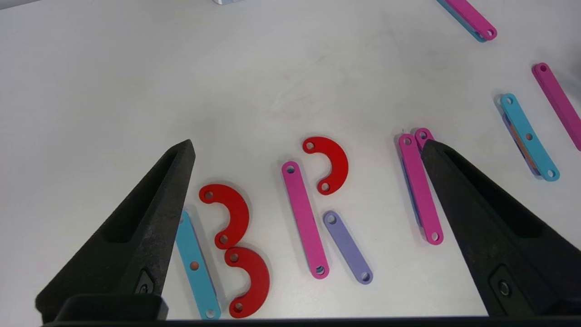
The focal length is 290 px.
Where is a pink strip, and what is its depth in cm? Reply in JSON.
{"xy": [291, 171], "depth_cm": 33.4}
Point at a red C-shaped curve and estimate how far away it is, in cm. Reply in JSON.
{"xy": [219, 193], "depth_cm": 32.1}
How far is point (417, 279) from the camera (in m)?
0.328
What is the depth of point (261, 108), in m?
0.348
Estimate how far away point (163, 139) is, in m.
0.333
